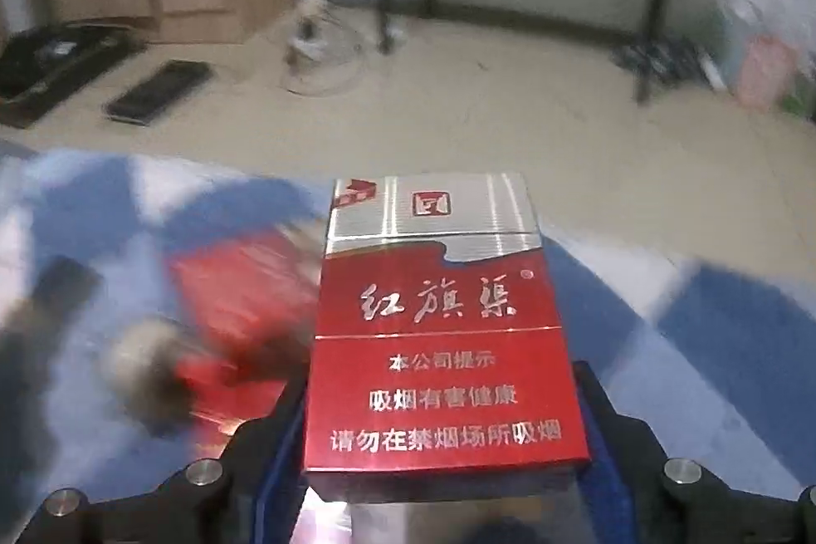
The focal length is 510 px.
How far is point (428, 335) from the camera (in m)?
0.10
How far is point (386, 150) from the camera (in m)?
1.13
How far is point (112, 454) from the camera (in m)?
0.18
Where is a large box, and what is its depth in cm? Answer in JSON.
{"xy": [442, 387], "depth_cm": 9.4}
